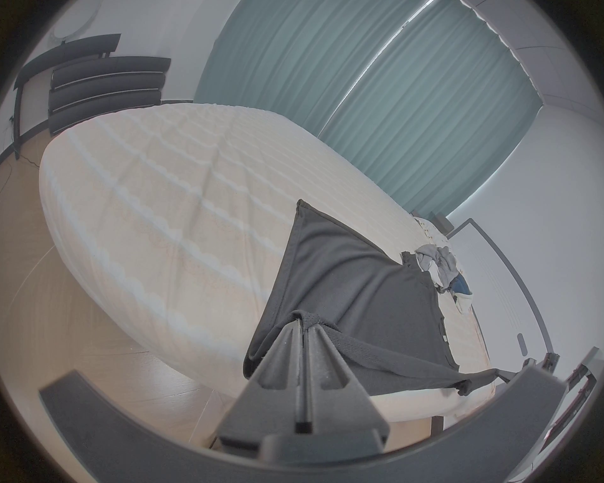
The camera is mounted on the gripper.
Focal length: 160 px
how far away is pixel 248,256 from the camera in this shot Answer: The camera is 0.211 m from pixel 248,256.
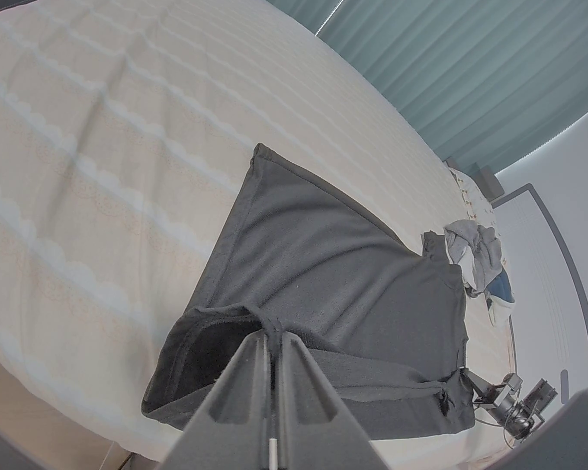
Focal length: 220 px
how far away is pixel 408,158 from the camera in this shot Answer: The camera is 0.722 m from pixel 408,158.
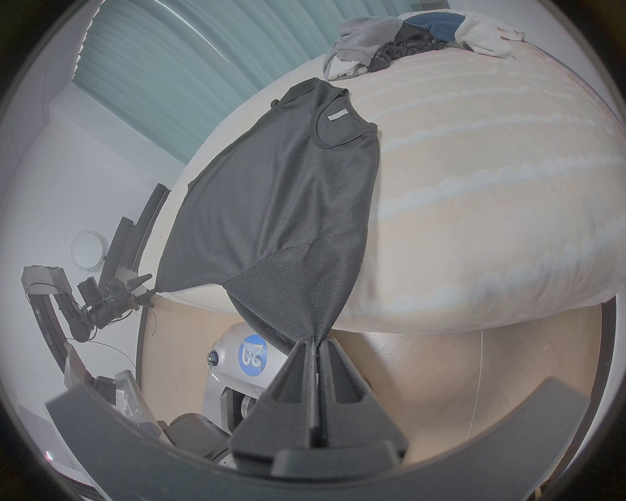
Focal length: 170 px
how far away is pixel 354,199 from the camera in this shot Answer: The camera is 0.133 m from pixel 354,199.
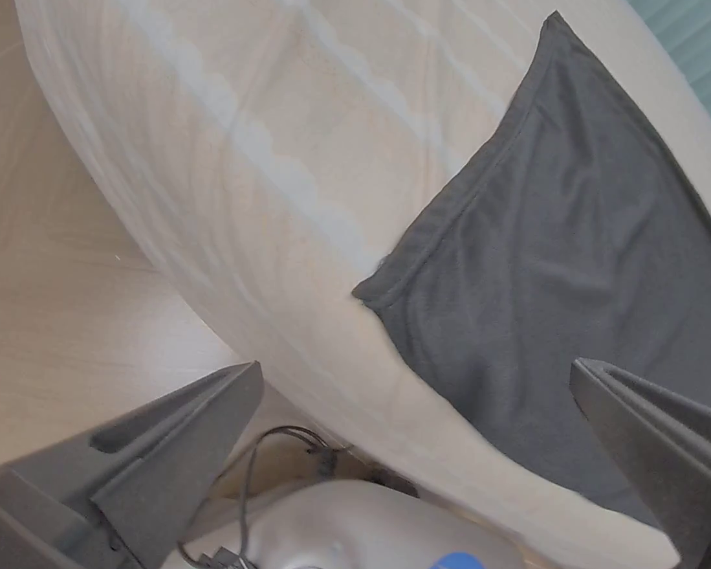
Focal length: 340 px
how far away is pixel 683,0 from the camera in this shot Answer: The camera is 0.627 m from pixel 683,0.
